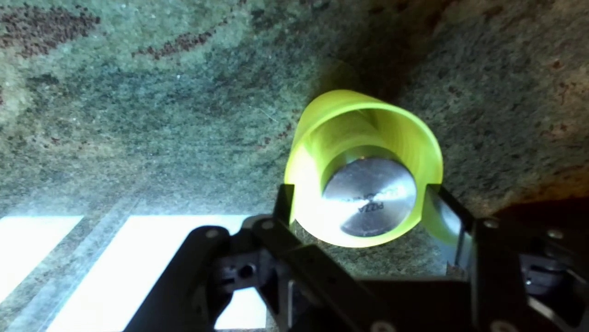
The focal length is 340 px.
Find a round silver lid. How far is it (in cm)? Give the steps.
Position in the image: (371, 188)
Edge pixels: (322, 197), (416, 197)
Apparent size = 416 - 322 = 94 px
Actual size: about 4.3 cm
Distance from the camera = focal length * actual size / apparent size = 340 * 4.3 / 94 = 15.6 cm
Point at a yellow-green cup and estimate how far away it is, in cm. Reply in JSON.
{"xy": [350, 122], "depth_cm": 18.7}
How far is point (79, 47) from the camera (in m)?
0.209
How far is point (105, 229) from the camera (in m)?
0.265
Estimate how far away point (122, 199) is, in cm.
25.4
